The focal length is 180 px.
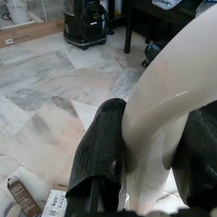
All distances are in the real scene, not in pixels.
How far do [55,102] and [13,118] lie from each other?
0.229 m

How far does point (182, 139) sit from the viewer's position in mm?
67

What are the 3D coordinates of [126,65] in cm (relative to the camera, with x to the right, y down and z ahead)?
(13.4, -32.2, 136.0)

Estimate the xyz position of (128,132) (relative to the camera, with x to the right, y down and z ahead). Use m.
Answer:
(0.007, 0.008, 0.066)

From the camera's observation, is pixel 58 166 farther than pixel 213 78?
Yes

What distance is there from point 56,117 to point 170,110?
0.989 m

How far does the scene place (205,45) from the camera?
73 millimetres

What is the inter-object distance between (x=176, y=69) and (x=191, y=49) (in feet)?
0.034

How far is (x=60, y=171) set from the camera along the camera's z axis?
2.702ft

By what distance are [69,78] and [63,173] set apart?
646 millimetres

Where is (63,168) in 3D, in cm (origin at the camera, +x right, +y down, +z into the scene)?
(-19.7, 26.6, 83.1)

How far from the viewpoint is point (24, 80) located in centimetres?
122.4

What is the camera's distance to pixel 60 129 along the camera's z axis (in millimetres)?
968

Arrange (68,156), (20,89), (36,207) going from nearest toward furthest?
(36,207) → (68,156) → (20,89)

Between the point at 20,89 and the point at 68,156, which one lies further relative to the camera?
the point at 20,89

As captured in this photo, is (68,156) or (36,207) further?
(68,156)

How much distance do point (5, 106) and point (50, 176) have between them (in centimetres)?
51.7

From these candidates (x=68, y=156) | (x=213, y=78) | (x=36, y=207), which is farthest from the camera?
(x=68, y=156)

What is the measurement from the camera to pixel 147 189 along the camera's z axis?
0.090 m

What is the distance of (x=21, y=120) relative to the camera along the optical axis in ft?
3.288

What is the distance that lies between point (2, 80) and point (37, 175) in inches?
28.43

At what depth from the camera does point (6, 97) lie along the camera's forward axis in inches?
44.08

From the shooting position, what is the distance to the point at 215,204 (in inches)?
3.28
